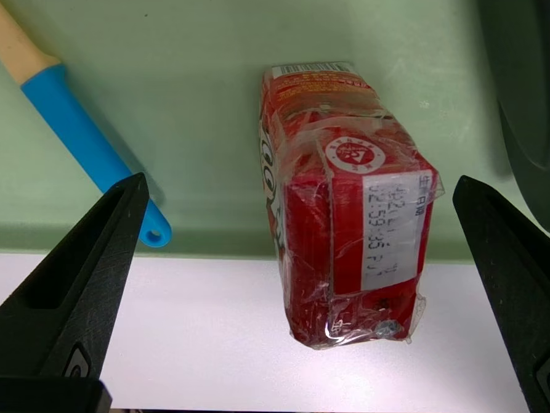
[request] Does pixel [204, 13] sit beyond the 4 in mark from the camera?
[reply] yes
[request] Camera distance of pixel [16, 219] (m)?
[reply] around 0.182 m
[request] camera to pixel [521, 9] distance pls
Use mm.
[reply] around 112 mm
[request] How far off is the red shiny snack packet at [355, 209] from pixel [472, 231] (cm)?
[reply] around 5.1 cm
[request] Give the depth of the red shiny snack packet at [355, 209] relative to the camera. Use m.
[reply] around 0.087 m
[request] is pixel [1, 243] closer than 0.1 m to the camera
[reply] no
